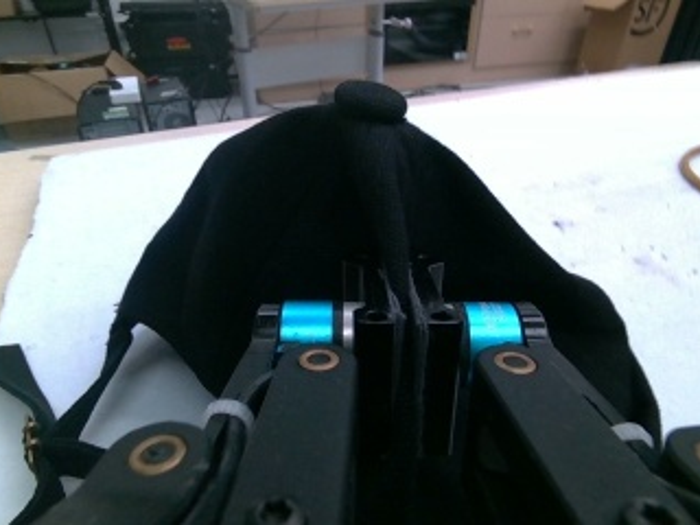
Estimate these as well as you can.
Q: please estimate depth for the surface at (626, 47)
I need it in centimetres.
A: 266.8 centimetres or so.
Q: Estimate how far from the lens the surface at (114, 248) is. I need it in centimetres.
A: About 27.8 centimetres from the camera.
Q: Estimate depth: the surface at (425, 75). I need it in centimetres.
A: About 290.0 centimetres from the camera.
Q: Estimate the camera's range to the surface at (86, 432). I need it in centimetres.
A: I'd say 17.2 centimetres.
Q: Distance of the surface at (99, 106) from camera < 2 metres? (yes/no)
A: yes
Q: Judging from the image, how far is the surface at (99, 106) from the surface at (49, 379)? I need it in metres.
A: 1.486 metres or so.
